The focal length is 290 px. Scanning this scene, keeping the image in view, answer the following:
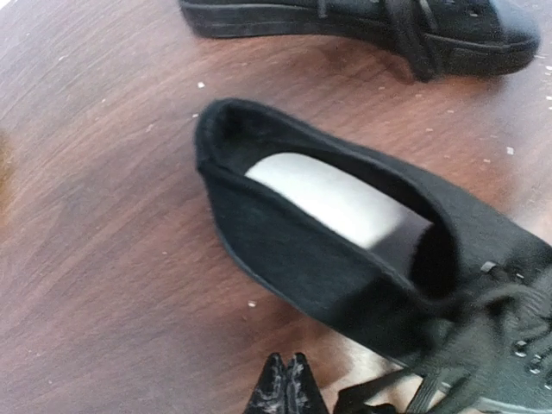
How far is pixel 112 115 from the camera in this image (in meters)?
0.157

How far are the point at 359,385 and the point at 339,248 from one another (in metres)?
0.081

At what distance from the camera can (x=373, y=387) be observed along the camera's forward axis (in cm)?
11.5

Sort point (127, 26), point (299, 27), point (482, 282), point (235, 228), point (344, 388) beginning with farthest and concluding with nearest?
point (127, 26) > point (299, 27) > point (344, 388) > point (235, 228) > point (482, 282)

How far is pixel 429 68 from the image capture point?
0.120 meters

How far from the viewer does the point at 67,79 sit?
167 mm

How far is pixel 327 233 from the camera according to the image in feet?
0.275

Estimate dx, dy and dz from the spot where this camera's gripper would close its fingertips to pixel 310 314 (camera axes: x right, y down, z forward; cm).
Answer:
(0.8, -1.8, 0.6)

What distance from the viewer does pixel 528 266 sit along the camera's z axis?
0.265 ft

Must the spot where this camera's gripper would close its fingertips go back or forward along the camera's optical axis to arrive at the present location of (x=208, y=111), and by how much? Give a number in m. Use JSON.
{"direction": "back", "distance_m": 0.022}

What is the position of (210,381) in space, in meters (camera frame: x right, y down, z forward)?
(-0.036, 0.083, 0.126)

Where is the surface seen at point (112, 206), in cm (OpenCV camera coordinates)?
(-9.7, -0.5, 14.5)

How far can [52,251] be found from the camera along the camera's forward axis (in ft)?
0.466

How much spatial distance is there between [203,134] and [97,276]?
0.397ft

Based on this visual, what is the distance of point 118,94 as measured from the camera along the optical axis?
0.523 feet

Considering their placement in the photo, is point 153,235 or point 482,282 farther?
point 153,235

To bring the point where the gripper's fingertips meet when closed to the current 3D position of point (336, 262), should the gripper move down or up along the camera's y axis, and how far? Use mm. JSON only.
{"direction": "up", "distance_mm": 39}

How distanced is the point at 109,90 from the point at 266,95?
111 mm

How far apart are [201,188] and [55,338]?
0.136 m

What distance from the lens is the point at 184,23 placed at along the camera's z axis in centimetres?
16.8

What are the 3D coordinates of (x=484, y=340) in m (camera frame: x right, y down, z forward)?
(0.060, 0.037, 0.067)

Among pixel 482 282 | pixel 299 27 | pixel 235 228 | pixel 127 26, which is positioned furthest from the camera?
pixel 127 26

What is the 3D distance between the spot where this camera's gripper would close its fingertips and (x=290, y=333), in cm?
3.7

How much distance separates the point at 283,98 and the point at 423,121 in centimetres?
8.0

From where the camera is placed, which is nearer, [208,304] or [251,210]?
[251,210]

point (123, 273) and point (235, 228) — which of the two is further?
point (123, 273)

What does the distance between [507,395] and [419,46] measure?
0.172 meters
